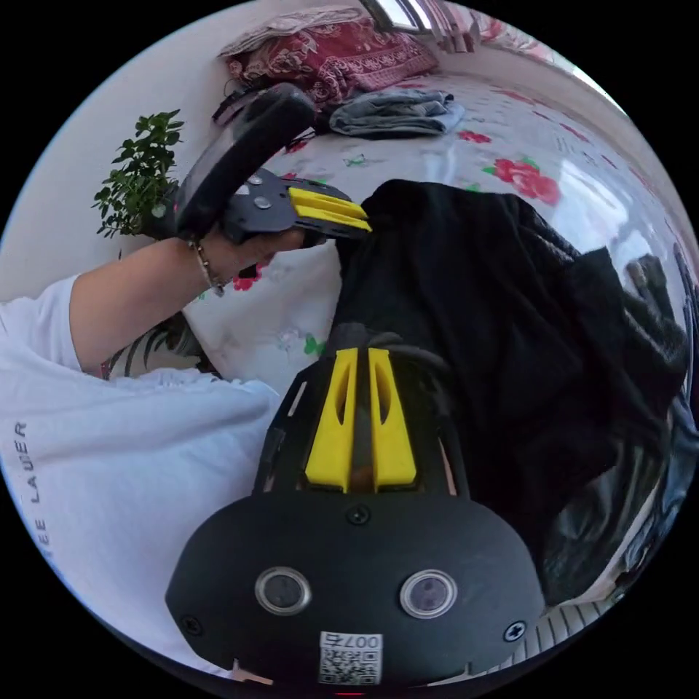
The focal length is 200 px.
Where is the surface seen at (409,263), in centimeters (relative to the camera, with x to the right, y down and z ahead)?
(6.3, -10.2, 20.2)

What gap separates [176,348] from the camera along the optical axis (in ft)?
2.788

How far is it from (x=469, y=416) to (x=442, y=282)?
0.135 m

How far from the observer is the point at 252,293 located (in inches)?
12.01

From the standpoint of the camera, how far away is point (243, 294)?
0.312 meters

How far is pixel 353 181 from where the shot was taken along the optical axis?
288 millimetres

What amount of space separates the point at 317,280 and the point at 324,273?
0.014m

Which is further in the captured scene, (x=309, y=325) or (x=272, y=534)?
(x=309, y=325)

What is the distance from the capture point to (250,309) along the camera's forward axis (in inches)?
11.81

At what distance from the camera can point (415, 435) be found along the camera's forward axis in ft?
0.232

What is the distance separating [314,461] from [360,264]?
213 mm

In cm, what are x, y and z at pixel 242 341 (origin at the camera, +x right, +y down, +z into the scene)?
(-16.8, -2.6, 29.3)

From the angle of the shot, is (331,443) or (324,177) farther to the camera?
(324,177)

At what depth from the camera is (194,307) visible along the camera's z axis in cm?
35.5

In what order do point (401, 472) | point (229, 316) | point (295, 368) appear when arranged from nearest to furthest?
point (401, 472) < point (295, 368) < point (229, 316)

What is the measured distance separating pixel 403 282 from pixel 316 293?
0.119 meters

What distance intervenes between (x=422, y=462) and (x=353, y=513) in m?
0.029

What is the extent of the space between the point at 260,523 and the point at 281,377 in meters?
0.229

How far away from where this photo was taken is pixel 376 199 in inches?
8.76

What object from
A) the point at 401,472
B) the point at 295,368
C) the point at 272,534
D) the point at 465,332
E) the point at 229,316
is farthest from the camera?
the point at 229,316

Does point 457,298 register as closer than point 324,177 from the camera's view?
Yes

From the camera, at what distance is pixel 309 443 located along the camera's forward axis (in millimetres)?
70

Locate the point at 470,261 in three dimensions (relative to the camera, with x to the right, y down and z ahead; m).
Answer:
(0.129, -0.104, 0.185)
